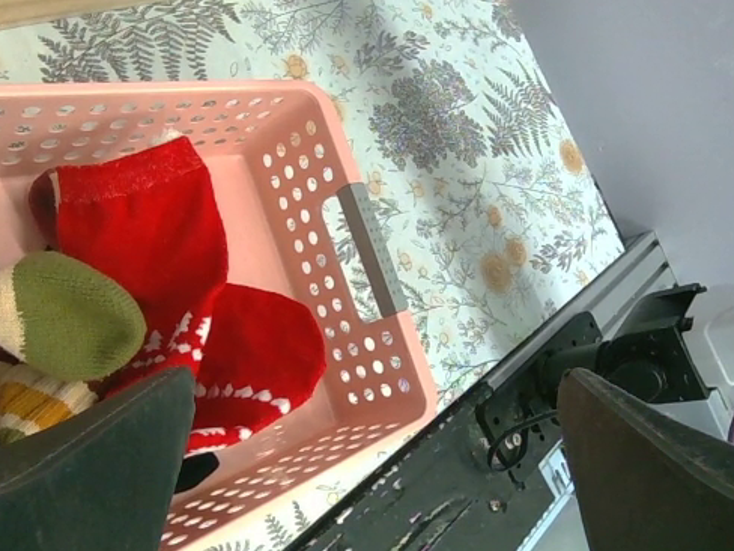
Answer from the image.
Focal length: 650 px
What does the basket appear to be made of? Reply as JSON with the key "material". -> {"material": "plastic"}
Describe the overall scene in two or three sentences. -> A pink basket holding red, green and striped knitted items sits on a surface with a botanical print. Black and grey mechanical parts run along the lower right, and two dark gripper fingers reach in from the bottom corners.
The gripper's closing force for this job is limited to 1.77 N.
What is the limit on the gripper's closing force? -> The closing force is limited to 1.77 N.
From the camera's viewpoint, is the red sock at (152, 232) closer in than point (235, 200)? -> yes
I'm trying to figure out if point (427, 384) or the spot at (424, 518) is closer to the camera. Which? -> point (427, 384)
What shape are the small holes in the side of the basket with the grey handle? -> The small holes are rounded, roughly oval.
